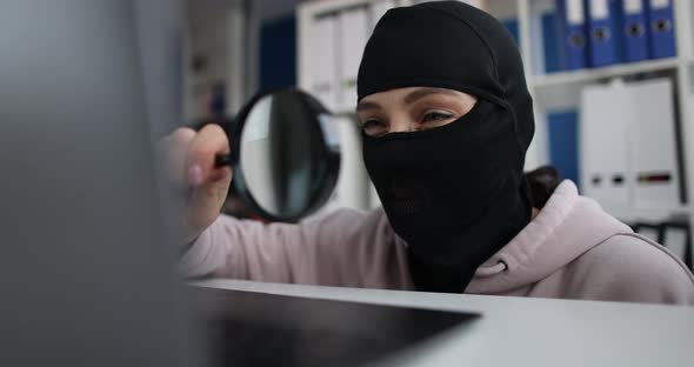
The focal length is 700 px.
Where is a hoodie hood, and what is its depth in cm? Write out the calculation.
Position in the image: (547, 242)
Endpoints: (466, 292), (601, 208)
Size in pixels = √((601 − 466)² + (292 − 208)²) = 159 px
True size ≈ 17.0 cm
Depth = focal length × true size ÷ size in pixels = 700 × 17.0 ÷ 159 = 74.8 cm
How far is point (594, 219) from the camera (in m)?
0.723
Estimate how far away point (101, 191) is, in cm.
37.4
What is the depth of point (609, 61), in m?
0.891
